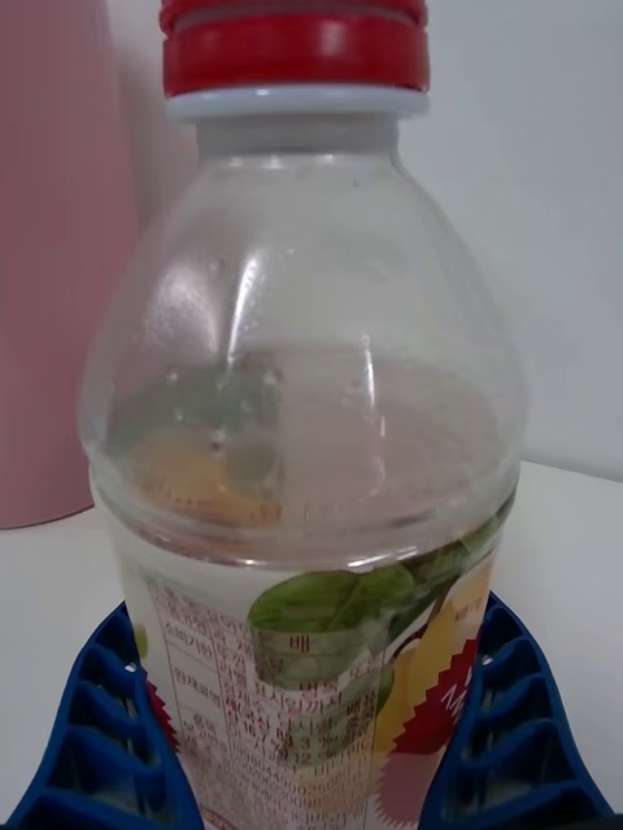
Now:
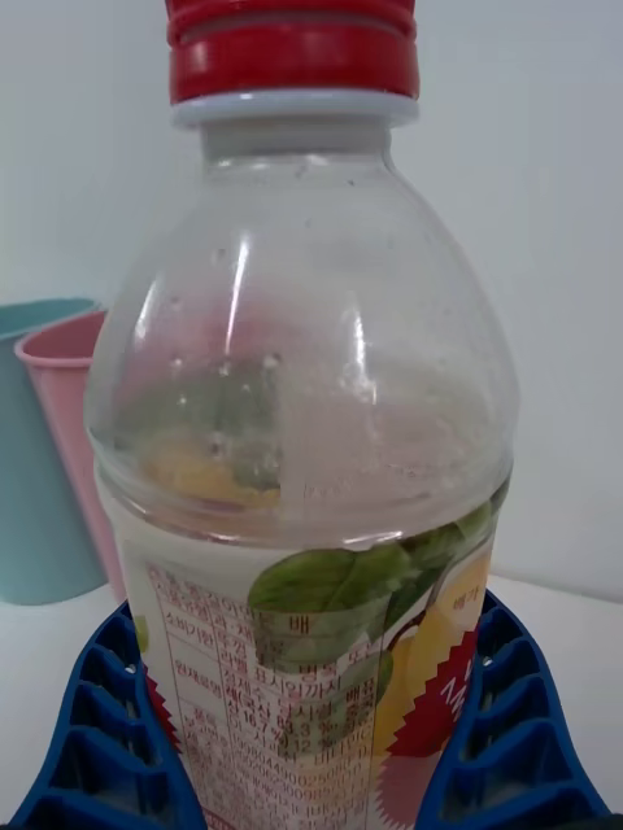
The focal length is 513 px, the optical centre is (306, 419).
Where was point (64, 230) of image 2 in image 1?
out of view
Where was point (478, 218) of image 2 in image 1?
out of view
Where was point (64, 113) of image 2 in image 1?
out of view
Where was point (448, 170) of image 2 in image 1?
out of view
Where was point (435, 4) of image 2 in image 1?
out of view
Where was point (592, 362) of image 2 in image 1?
[556, 116]
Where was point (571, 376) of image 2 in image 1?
[525, 140]
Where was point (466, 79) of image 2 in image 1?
out of view
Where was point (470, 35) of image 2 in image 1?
out of view
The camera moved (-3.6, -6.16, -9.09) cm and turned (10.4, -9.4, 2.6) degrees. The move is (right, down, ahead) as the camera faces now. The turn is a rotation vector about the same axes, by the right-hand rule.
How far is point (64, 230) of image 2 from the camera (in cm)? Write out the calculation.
Same point in image 1: out of view, so can't triangulate
Estimated depth ≈ 45.5 cm
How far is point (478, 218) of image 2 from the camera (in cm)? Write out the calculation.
Same point in image 1: out of view, so can't triangulate
Estimated depth ≈ 30.2 cm
